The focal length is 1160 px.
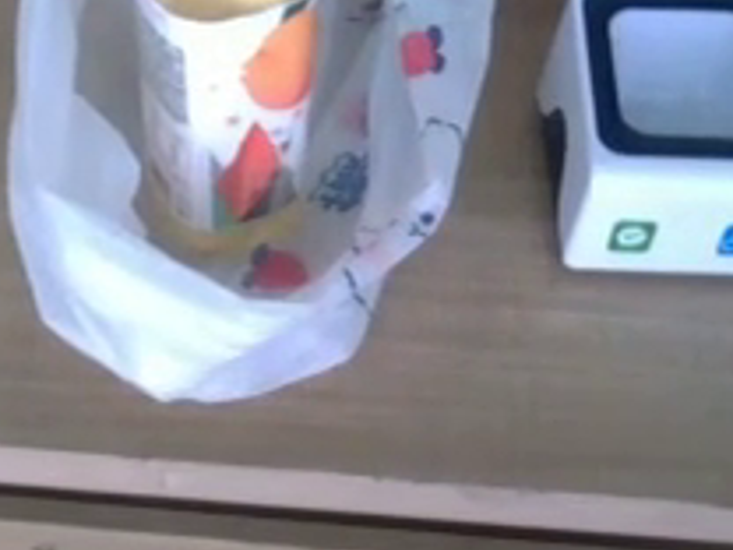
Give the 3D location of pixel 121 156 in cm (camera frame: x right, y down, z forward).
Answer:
(-9.0, -4.2, 42.9)

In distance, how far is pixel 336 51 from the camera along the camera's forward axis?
0.589 m

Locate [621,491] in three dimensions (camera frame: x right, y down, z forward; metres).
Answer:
(0.095, 0.083, 0.452)

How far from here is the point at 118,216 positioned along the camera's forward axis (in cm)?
42.4

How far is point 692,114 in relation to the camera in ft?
1.653

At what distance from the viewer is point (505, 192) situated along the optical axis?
0.548 meters

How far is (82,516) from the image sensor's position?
0.525 m

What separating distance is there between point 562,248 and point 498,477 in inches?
4.37

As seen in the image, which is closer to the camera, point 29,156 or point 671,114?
point 29,156

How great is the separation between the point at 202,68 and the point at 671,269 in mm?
218

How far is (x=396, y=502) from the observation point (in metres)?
0.452

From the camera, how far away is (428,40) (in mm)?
506

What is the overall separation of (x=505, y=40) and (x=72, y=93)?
260mm

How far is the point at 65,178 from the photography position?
0.406 metres

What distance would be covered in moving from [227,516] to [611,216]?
0.685 feet

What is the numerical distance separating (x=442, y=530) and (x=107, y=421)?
0.162 metres

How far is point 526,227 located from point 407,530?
0.144 meters

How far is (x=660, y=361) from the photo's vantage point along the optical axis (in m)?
0.496

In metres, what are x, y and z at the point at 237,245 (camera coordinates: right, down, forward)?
(-0.056, -0.012, 0.505)

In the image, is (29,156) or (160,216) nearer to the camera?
(29,156)
